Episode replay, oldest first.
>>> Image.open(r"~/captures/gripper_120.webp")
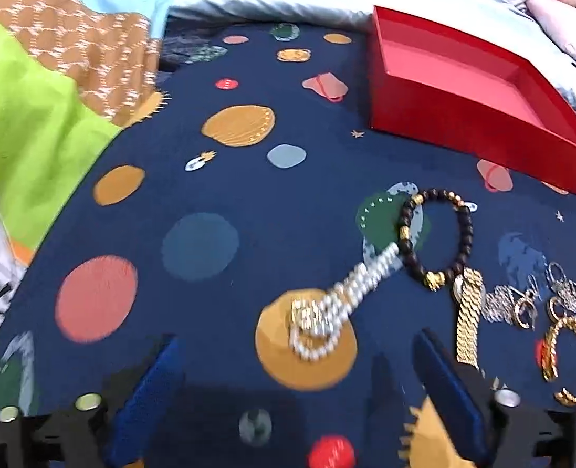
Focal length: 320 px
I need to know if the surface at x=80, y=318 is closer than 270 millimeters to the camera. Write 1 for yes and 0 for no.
1
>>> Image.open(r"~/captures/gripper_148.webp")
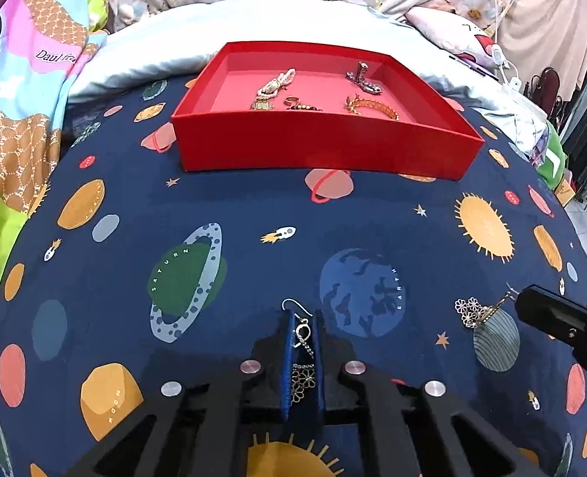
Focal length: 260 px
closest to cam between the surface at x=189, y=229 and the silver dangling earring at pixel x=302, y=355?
Of the silver dangling earring at pixel x=302, y=355 and the surface at x=189, y=229, the one nearer the lens is the silver dangling earring at pixel x=302, y=355.
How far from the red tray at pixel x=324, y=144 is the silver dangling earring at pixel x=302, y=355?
The distance separating the silver dangling earring at pixel x=302, y=355 and the red tray at pixel x=324, y=144 is roughly 134 millimeters.
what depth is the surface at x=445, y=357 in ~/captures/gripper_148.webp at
The surface at x=445, y=357 in ~/captures/gripper_148.webp is at a depth of 116 millimeters.
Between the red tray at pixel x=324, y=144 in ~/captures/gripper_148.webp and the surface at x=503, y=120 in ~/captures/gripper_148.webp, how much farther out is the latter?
The surface at x=503, y=120 in ~/captures/gripper_148.webp sits deeper in the scene than the red tray at pixel x=324, y=144 in ~/captures/gripper_148.webp, by 228 millimeters.
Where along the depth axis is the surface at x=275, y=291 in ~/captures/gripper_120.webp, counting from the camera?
The camera is separated from the surface at x=275, y=291 in ~/captures/gripper_120.webp by 152 millimeters.
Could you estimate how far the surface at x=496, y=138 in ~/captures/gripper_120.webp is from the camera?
Measured from the camera, the surface at x=496, y=138 in ~/captures/gripper_120.webp is 205 millimeters away.
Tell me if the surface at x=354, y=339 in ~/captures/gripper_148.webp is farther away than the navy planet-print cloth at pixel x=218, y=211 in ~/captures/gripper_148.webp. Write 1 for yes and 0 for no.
0
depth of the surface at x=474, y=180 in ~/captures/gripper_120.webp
Along the camera's viewing axis, the surface at x=474, y=180 in ~/captures/gripper_120.webp is 210 millimeters out.
